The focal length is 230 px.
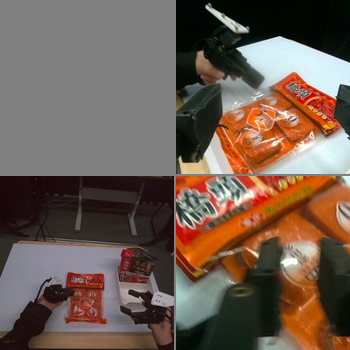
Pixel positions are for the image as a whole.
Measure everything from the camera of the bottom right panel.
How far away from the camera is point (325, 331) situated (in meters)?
0.129

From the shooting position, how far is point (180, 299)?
0.473 feet

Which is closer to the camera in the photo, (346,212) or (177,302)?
(177,302)

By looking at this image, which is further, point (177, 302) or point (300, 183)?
point (300, 183)

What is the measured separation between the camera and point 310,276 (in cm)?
13.6

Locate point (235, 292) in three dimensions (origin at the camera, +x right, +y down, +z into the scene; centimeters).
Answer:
(-0.9, 1.0, 7.5)

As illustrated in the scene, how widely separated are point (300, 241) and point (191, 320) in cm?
8.7

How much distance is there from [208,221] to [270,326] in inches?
4.22

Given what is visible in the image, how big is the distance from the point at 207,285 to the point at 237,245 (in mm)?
33

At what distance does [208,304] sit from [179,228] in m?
0.056

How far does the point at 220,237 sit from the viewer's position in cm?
16.0

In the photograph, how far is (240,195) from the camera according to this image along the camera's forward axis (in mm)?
184

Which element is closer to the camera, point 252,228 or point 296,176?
point 252,228

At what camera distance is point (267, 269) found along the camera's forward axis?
0.084 m

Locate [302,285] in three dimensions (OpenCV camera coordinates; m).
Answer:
(0.024, 0.013, 0.134)

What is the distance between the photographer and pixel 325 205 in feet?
0.577

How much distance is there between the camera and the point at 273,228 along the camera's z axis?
16.7cm
